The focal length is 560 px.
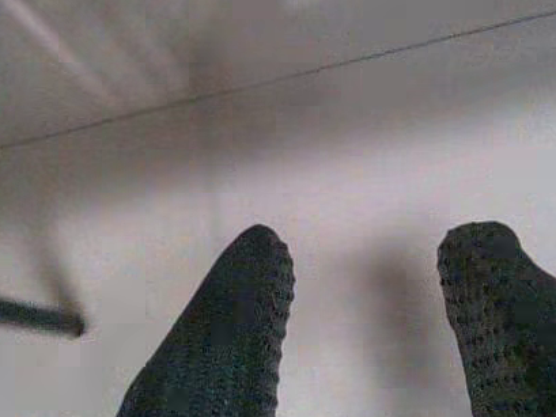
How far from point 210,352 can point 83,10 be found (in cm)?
89.6

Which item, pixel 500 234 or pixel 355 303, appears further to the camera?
pixel 355 303

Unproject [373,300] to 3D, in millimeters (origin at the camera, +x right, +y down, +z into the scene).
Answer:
(103, 102, 595)

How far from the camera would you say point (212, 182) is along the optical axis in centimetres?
69.3

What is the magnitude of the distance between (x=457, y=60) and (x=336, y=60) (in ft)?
0.521

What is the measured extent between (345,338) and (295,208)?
16.2 cm

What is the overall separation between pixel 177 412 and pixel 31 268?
72.8 cm

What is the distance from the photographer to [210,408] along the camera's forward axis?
0.201ft

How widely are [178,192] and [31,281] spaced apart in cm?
21.6

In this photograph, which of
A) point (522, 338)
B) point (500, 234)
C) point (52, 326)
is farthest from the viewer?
point (52, 326)

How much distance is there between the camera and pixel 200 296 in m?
0.077

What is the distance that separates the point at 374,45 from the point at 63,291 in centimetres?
50.8

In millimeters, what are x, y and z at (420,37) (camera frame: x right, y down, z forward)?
(188, -227, 717)

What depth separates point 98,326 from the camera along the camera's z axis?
0.661m

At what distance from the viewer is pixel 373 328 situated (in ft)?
1.926

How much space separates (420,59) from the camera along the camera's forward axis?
0.698 meters

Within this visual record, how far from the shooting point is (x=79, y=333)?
662 millimetres

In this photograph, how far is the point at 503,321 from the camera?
6.9cm

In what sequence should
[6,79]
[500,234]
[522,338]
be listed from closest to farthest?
[522,338], [500,234], [6,79]

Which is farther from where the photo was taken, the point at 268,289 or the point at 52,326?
the point at 52,326

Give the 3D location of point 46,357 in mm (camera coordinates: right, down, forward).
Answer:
(-272, 177, 666)

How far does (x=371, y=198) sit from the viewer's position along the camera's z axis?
63.2cm

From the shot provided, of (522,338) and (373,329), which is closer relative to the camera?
(522,338)
